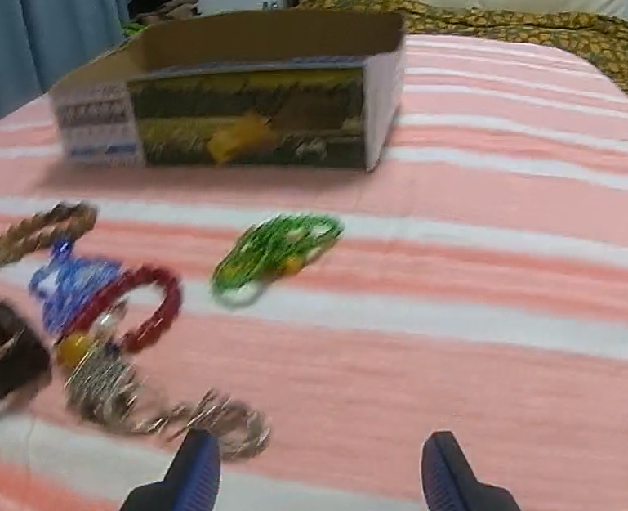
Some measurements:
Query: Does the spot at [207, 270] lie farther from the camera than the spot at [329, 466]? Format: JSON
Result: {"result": true}
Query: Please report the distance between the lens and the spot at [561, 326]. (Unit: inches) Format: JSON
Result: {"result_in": 9}
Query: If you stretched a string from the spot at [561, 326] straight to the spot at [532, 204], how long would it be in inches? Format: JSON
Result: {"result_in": 5}
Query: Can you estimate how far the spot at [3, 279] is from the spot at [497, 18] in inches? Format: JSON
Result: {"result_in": 90}
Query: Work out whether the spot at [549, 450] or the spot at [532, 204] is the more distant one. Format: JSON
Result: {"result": "spot at [532, 204]"}
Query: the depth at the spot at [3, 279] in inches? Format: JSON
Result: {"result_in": 11}
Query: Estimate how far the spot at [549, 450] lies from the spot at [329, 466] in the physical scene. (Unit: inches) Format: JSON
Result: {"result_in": 3}
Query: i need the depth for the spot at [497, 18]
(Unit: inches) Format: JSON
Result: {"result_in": 79}
